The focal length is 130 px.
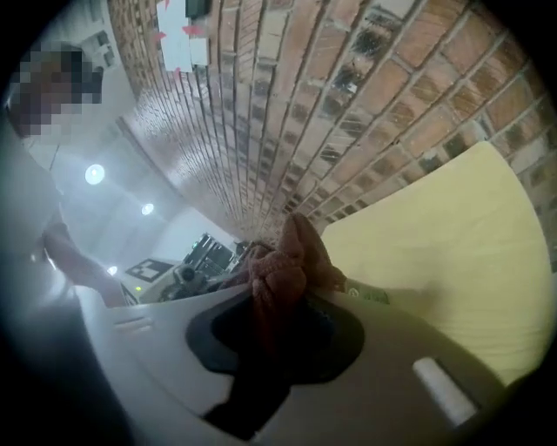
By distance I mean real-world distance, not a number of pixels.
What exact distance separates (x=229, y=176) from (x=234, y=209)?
0.648 m

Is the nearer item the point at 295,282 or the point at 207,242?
the point at 295,282

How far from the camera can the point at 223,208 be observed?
1712 millimetres

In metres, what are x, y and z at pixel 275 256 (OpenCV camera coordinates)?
(-0.003, 0.029, 0.096)

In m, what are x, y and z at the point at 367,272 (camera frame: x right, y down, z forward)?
(0.182, 0.111, 0.228)

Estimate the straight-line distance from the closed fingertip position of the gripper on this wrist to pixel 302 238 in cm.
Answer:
4.5

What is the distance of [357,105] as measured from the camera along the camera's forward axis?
0.619 ft

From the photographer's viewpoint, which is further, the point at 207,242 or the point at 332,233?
the point at 207,242

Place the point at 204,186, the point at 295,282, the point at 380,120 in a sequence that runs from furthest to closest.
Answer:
1. the point at 204,186
2. the point at 380,120
3. the point at 295,282

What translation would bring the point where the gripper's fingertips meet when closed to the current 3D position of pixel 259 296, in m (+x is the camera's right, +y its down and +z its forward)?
(-0.006, -0.001, -0.028)

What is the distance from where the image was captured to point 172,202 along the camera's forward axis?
3.858 metres

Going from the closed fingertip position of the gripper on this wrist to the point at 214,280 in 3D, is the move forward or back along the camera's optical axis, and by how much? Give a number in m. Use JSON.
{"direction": "forward", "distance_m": 0.052}

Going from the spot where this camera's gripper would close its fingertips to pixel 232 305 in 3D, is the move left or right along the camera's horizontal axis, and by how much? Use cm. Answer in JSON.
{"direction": "left", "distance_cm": 1.9}

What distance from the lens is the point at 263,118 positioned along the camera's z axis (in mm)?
329

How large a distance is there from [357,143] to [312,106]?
131mm

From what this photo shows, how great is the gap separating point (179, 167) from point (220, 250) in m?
4.162

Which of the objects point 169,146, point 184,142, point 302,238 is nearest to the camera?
point 302,238

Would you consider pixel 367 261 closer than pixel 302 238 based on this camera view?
No

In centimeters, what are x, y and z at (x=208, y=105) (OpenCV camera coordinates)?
(-26.7, -42.6, 37.2)

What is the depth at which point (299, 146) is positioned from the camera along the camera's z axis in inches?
13.93

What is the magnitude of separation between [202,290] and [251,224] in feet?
4.533

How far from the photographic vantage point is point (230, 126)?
1.383 feet

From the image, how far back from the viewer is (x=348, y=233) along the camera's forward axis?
1.288ft

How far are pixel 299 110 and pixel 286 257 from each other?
336 millimetres

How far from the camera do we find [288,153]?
398mm

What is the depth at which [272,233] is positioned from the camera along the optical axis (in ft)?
4.226

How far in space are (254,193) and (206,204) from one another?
1863mm
